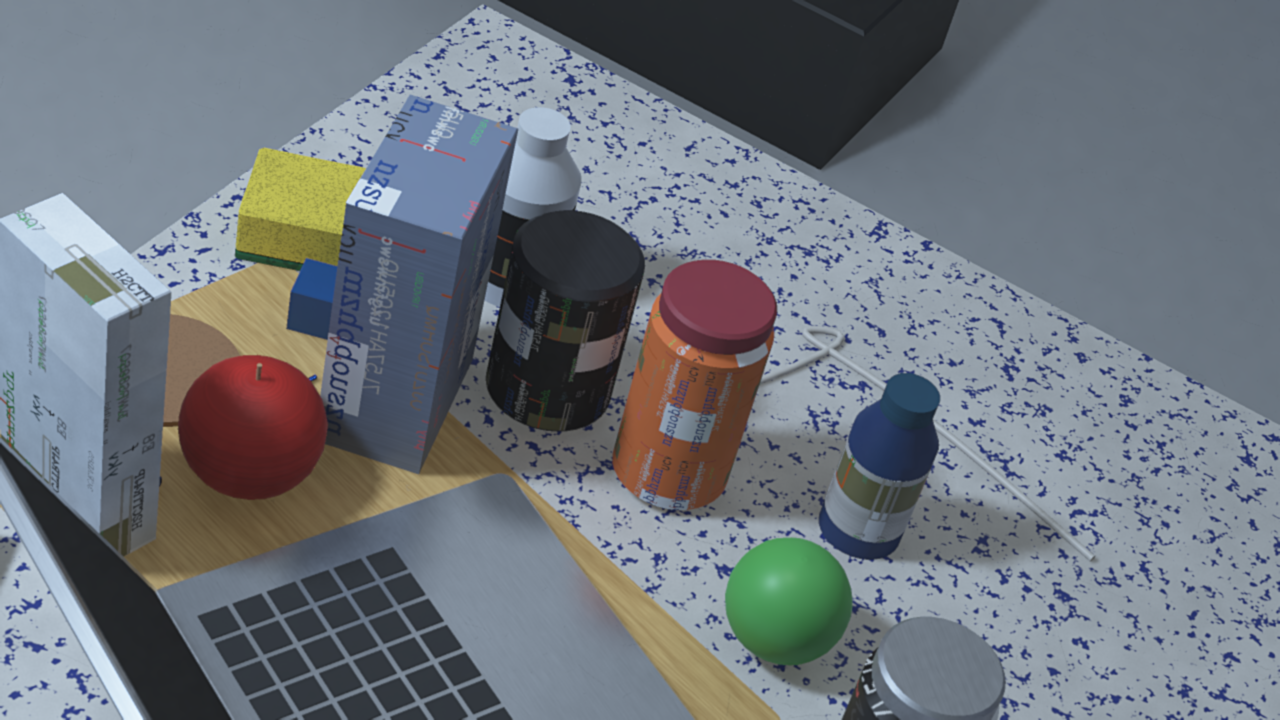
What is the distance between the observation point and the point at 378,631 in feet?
3.540

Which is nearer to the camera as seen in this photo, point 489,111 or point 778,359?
point 778,359

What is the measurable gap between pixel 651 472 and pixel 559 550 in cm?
7.1

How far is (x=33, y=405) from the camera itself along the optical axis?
1.061 meters

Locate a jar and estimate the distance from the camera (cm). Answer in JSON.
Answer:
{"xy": [694, 384], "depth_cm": 112.5}

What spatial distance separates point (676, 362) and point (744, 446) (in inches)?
5.55

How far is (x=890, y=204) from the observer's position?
2541 mm

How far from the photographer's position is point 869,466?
1.155 m

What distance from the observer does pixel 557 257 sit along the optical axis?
1.165 metres

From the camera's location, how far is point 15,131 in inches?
91.59

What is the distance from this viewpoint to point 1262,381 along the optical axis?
243.8cm

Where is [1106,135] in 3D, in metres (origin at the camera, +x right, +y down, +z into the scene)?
(0.597, -0.287, 2.737)

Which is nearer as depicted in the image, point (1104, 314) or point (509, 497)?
point (509, 497)

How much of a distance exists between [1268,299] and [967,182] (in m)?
0.383

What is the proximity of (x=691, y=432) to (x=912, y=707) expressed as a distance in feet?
0.787

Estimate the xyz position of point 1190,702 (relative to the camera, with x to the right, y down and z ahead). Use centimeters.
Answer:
(30.1, 18.7, 117.1)

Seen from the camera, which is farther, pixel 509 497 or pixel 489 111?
pixel 489 111

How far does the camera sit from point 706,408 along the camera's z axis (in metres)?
1.136
